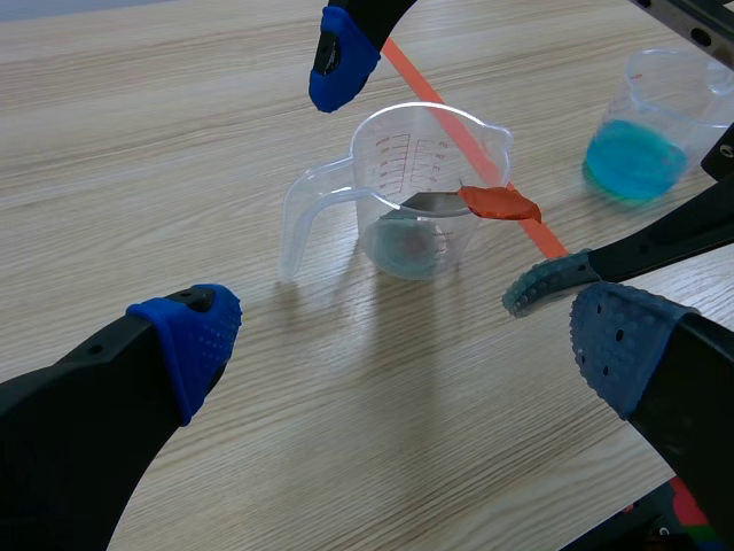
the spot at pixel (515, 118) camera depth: 16.7 inches.
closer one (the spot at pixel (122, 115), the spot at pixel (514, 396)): The spot at pixel (514, 396).
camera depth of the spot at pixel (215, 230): 12.8 inches.
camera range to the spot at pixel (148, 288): 11.7 inches.
